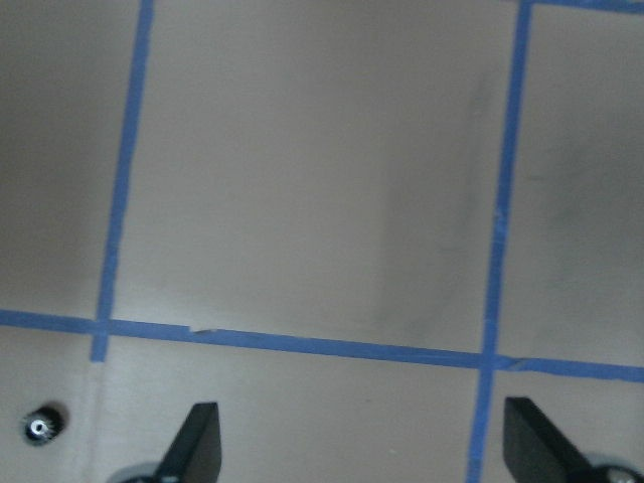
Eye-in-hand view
Tell me if the spot at (360, 219) is beyond 15 centimeters from the camera. Yes or no?
Yes
How far from the camera would you say the spot at (362, 311) is? Measure in cm. Round it.
The range from the camera to the spot at (362, 311) is 30 centimeters.
Along the viewing direction, how far away is the spot at (378, 146)? Measure in cm. Round it.
As far as I can tell, the spot at (378, 146) is 30 centimeters from the camera.
